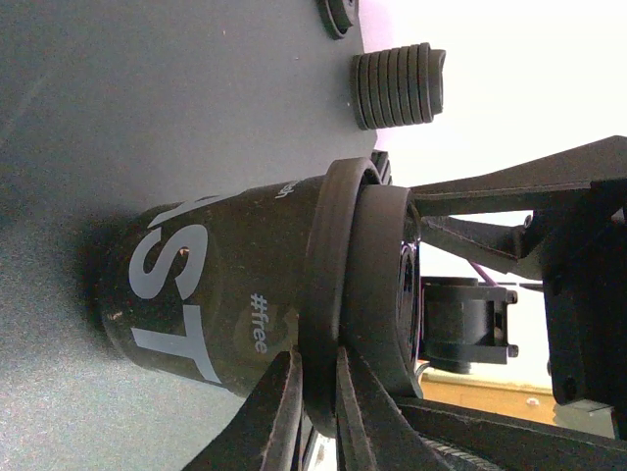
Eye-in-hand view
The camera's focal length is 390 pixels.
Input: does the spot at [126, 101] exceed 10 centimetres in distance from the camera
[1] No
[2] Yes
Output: 2
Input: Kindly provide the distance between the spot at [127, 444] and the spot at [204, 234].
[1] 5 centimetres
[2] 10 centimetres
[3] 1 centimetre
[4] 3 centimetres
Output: 2
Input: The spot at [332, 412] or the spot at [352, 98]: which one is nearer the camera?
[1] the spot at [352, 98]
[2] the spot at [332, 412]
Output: 2
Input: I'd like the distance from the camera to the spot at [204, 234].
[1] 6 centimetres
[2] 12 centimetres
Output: 2
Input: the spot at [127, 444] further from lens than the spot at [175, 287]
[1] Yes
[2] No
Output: 1
